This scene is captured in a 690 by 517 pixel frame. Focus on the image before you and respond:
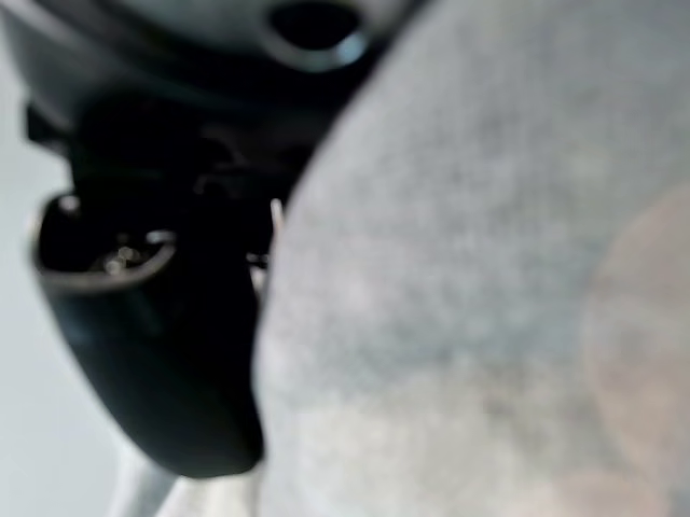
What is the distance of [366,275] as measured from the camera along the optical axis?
63mm

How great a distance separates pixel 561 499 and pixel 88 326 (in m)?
0.083

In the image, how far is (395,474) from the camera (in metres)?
0.063

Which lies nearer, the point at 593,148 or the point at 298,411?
the point at 593,148

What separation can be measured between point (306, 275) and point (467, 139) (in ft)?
0.130

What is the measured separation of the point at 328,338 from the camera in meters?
0.068

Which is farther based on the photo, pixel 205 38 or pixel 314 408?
pixel 314 408

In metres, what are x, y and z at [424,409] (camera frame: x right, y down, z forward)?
(0.015, 0.026, 0.061)

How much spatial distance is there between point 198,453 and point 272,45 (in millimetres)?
84

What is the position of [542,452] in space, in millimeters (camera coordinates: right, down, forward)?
(32, 30, 52)

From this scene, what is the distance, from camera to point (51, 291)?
0.055m

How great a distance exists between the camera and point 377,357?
0.209 feet

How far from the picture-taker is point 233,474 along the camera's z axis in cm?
8.2

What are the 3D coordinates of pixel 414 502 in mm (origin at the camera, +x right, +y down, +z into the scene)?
(13, 43, 61)

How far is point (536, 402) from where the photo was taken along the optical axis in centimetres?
5.4

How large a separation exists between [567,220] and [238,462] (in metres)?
0.086

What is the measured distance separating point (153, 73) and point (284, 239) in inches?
1.36

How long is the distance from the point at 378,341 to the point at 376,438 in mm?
19

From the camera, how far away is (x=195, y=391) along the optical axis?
0.067 m

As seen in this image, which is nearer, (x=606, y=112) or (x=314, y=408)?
(x=606, y=112)

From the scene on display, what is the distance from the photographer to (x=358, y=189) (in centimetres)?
5.8
